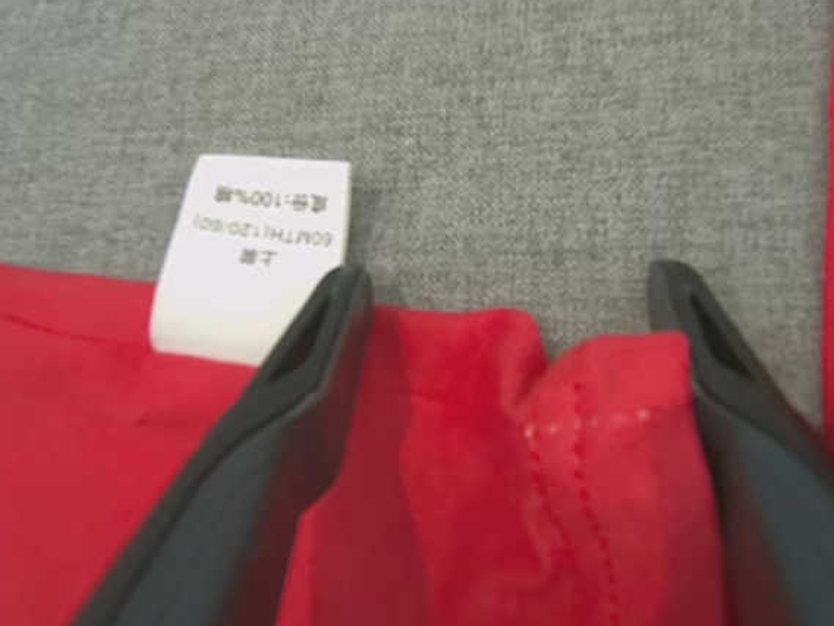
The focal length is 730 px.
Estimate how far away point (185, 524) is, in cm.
6.6
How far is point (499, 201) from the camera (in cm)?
10.6
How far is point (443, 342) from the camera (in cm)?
9.9
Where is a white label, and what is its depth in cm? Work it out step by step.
Position in the image: (255, 248)
Opposite edges: (236, 361), (266, 158)
Size in the image = √((266 − 236)² + (361 − 158)²) = 205 px
True size ≈ 3.2 cm
Depth = focal length × true size ÷ size in the image = 730 × 3.2 ÷ 205 = 11.4 cm
